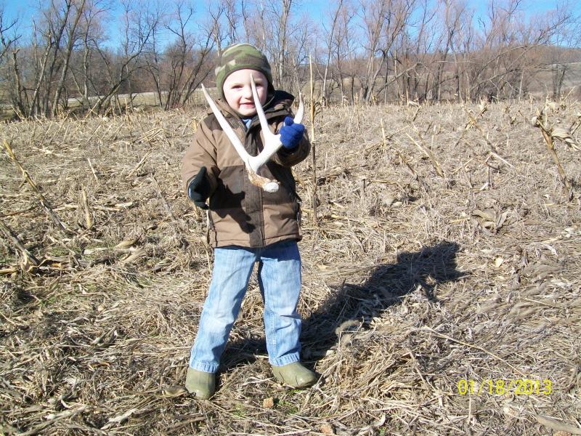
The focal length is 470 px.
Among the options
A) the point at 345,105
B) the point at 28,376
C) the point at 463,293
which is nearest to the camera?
the point at 28,376

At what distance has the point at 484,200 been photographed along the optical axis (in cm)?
432

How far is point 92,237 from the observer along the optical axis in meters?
3.99

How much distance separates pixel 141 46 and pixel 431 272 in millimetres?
31048

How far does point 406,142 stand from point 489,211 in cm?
308

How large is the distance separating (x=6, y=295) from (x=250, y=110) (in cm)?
215

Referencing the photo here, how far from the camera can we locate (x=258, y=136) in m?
2.05

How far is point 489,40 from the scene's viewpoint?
25.6m

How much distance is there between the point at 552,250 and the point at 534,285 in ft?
1.57

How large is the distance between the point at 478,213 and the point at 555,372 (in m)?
2.07

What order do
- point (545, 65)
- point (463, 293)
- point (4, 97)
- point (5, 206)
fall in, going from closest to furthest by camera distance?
point (463, 293), point (5, 206), point (545, 65), point (4, 97)

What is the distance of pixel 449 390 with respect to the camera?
2.10 meters

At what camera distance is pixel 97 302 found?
10.1 ft

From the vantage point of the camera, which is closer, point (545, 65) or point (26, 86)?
point (545, 65)

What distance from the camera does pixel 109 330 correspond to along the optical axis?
2697mm

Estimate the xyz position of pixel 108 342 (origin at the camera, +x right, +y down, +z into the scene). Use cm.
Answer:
(-101, 69, 260)

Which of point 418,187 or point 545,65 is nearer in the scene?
point 418,187

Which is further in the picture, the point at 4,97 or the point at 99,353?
the point at 4,97

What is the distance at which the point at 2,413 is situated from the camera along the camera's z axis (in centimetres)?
204

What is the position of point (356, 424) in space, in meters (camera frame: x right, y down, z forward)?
(0.28, 0.87, 1.97)

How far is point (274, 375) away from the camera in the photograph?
7.53 ft

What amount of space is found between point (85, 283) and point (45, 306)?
33 centimetres

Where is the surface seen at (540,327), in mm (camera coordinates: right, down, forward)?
(1319, 576, 2477)
